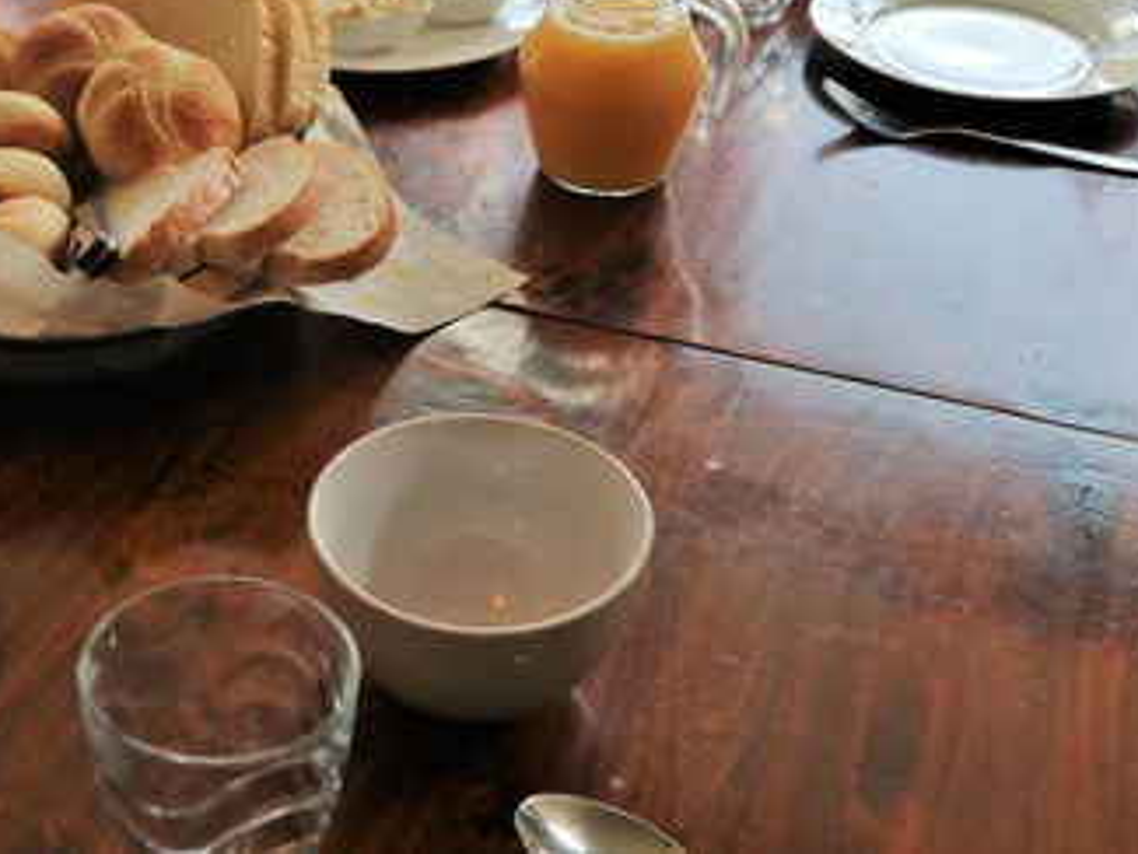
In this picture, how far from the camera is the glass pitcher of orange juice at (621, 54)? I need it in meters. 1.43 metres
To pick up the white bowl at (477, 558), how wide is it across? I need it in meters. 0.14 metres
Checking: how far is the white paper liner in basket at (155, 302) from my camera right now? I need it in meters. 1.27 metres
